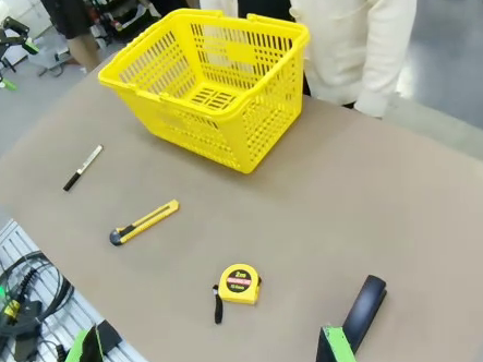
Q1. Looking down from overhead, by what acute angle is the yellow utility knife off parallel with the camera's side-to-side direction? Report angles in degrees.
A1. 31

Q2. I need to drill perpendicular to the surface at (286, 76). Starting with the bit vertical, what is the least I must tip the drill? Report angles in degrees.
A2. 78

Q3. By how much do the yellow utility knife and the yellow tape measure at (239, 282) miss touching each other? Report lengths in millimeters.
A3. 174

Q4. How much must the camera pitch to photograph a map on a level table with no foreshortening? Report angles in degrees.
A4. 41

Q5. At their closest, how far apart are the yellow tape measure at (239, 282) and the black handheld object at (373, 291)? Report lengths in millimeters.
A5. 135

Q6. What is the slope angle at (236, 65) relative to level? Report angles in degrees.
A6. 84

